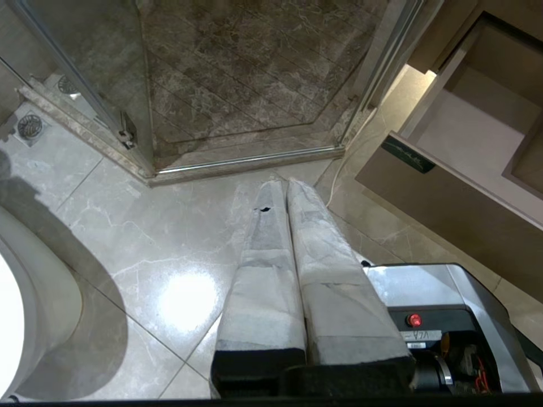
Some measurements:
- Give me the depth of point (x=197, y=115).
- 1.179 m.
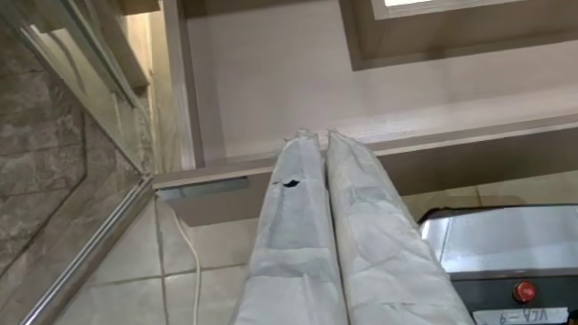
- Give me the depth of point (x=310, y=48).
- 0.811 m.
